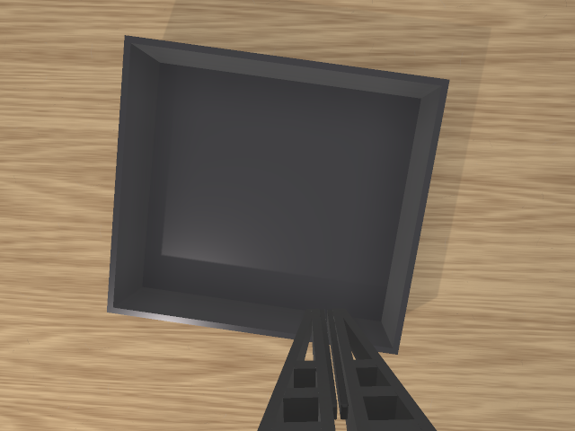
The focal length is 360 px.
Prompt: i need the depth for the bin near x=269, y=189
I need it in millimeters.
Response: 313 mm

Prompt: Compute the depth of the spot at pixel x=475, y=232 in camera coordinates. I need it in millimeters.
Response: 308 mm

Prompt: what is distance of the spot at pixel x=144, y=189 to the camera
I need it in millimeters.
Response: 310 mm

